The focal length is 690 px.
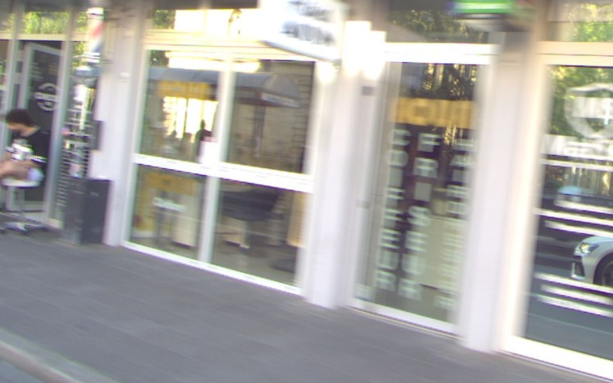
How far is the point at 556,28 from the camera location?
5.29 meters

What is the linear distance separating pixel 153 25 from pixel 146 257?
257 cm

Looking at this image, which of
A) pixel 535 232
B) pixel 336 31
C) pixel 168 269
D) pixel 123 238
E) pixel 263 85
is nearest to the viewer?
pixel 535 232

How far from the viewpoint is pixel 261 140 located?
9940 millimetres

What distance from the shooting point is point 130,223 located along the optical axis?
8.48 m

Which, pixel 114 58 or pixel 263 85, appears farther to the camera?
pixel 263 85

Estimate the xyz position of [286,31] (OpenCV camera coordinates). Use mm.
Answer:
(-145, -1261, 5759)

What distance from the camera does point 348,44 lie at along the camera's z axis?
6.33 meters

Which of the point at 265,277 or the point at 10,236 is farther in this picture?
the point at 10,236

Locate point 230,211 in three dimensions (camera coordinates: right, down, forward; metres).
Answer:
(-0.97, 0.26, 9.47)

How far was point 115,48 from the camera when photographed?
8684mm

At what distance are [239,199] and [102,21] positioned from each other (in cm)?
254

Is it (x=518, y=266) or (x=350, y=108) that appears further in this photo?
(x=350, y=108)

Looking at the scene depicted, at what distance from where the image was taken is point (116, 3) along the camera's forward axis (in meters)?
8.70

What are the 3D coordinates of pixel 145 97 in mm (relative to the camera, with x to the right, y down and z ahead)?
(-1797, -1052, 8411)

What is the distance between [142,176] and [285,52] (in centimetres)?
338

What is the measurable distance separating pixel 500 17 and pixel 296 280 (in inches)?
156

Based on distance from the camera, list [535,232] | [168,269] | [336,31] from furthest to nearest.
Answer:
[168,269]
[336,31]
[535,232]

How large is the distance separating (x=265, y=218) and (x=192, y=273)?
4.78ft

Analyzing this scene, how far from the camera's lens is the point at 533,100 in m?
5.17

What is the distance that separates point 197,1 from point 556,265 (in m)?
7.61

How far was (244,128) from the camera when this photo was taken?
9.73 meters

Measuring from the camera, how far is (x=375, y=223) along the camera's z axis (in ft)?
21.7
